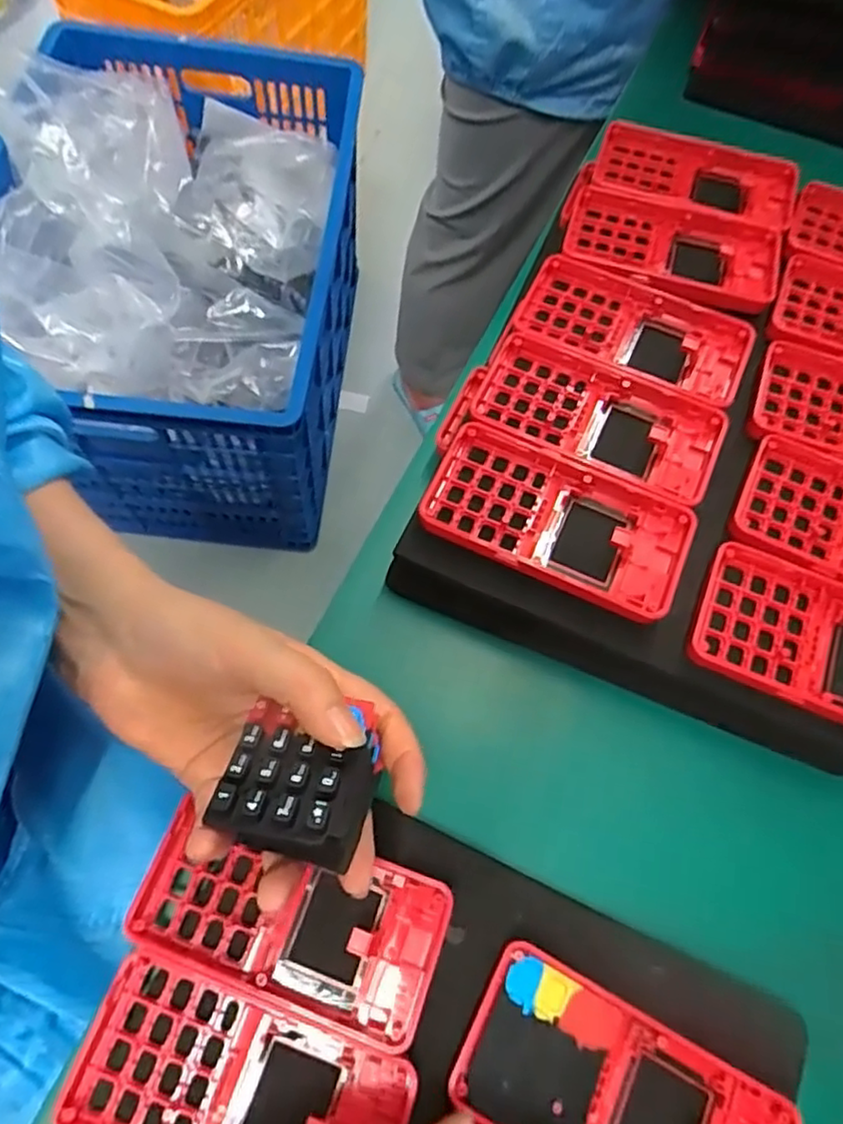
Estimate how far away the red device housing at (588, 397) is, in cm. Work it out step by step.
Opposite edges: (485, 368), (715, 463)
Actual span ≈ 12.9 cm
Span in pixels = √((715 - 485)² + (463 - 368)²) = 249 px
Focal length ≈ 670 px
Distance from the camera = focal length · actual span / span in pixels = 670 · 12.9 / 249 = 34.7 cm
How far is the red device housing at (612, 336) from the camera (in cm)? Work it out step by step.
Opposite edges: (529, 288), (744, 371)
Actual span ≈ 12.8 cm
Span in pixels = √((744 - 529)² + (371 - 288)²) = 230 px
Distance from the camera = focal length · actual span / span in pixels = 670 · 12.8 / 230 = 37.3 cm
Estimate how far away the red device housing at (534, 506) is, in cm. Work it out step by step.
Opposite edges: (437, 469), (681, 574)
Actual span ≈ 12.7 cm
Span in pixels = √((681 - 437)² + (574 - 469)²) = 266 px
Distance from the camera = focal length · actual span / span in pixels = 670 · 12.7 / 266 = 32.0 cm
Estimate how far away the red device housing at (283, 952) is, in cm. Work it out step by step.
Opposite edges: (154, 857), (433, 976)
Actual span ≈ 12.4 cm
Span in pixels = √((433 - 154)² + (976 - 857)²) = 303 px
Distance from the camera = focal length · actual span / span in pixels = 670 · 12.4 / 303 = 27.4 cm
